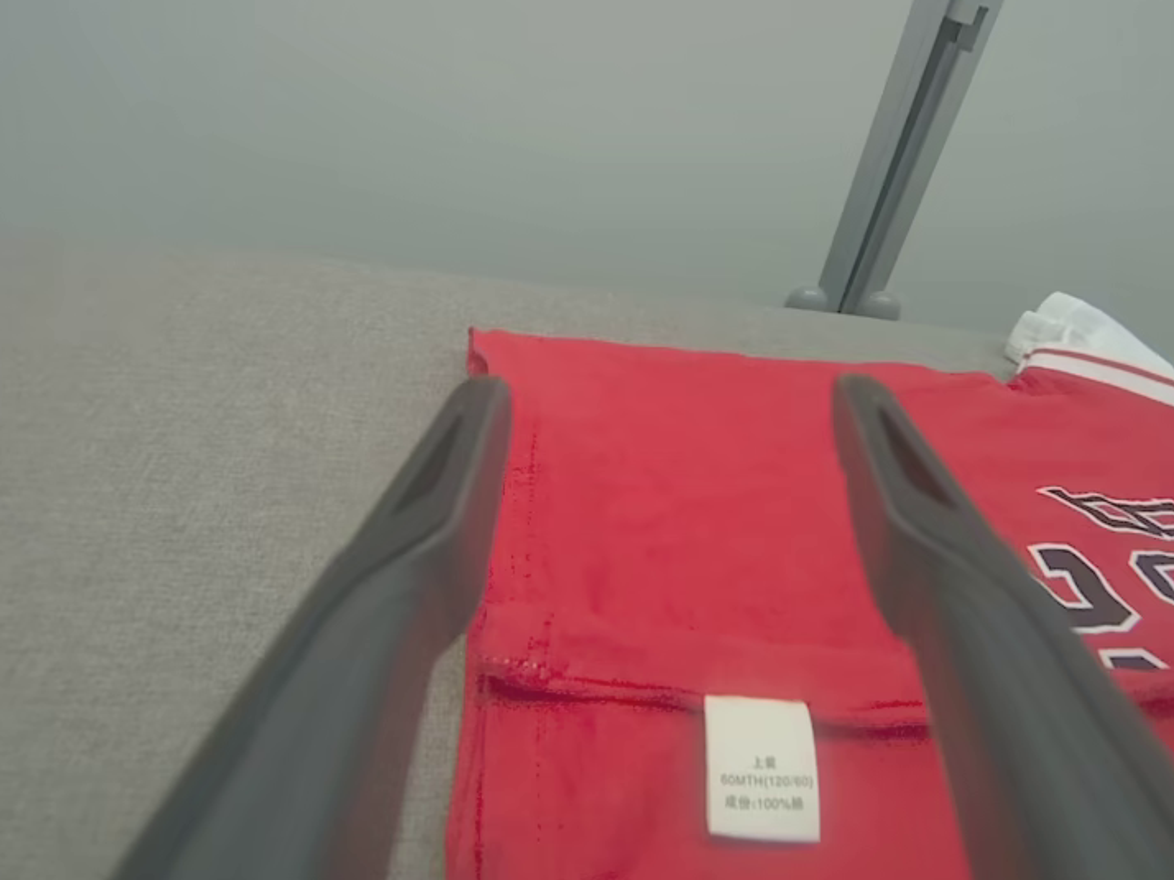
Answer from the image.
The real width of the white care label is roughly 26 mm.
